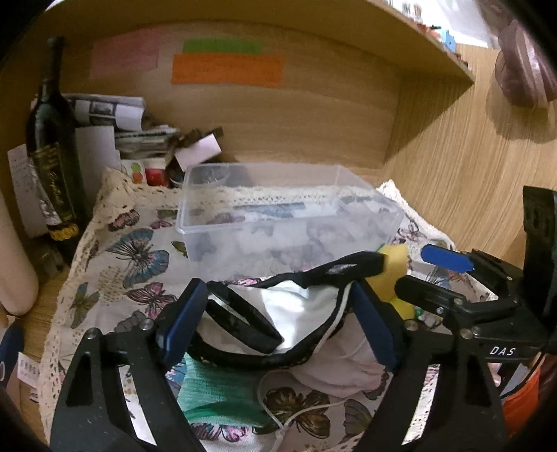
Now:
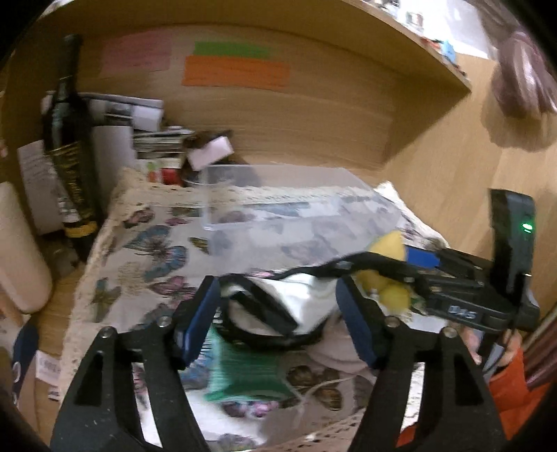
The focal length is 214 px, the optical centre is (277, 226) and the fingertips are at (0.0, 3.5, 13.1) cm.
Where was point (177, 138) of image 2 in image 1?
[162, 137]
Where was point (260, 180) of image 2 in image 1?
[252, 179]
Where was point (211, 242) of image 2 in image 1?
[191, 246]
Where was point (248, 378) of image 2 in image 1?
[219, 399]
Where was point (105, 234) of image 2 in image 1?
[87, 238]
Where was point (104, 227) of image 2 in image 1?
[87, 230]
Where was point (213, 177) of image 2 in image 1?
[201, 177]
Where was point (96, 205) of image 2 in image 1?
[79, 208]
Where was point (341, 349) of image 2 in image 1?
[331, 371]
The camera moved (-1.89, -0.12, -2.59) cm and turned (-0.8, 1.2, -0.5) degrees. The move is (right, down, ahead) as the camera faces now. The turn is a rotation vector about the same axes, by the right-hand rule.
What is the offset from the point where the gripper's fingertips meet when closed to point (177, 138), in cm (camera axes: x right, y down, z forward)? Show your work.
Match in image 1: (162, 137)
Lens distortion: too large to triangulate
Depth by eye ~ 27.2 cm
Right of the camera ~ -14.8 cm
Down from the camera ~ -13.1 cm
From the fingertips = (right, down, depth) - fingertips = (-14.8, -13.1, 27.2) - (0.0, 3.5, 13.1) = (-14.8, -16.6, 14.1) cm
Between the fingers? no
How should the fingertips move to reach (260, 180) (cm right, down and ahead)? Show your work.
Match in image 1: (252, 179)
Lens distortion: too large to triangulate
Depth by eye ~ 36.6 cm
Right of the camera ~ -2.8 cm
Down from the camera ~ -8.1 cm
From the fingertips = (right, down, depth) - fingertips = (-2.8, -8.1, 36.6) - (0.0, 3.5, 13.1) = (-2.8, -11.6, 23.5) cm
Between the fingers? no
